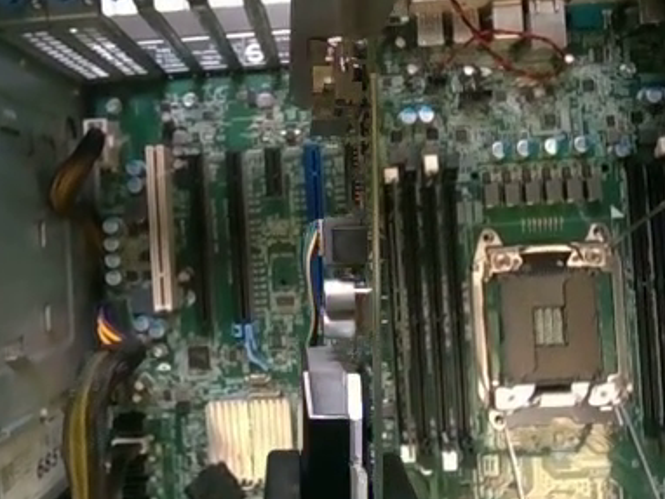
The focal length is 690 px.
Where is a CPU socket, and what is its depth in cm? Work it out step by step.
Position in the image: (547, 301)
Endpoints: (547, 244), (555, 414)
Apparent size = sqrt((555 - 547)**2 + (414 - 244)**2) = 170 px
Physical size ~ 8.6 cm
Distance from the camera = focal length * physical size / apparent size = 690 * 8.6 / 170 = 34.9 cm
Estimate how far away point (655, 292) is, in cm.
34.6
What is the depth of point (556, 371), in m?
0.349
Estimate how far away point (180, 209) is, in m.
0.367
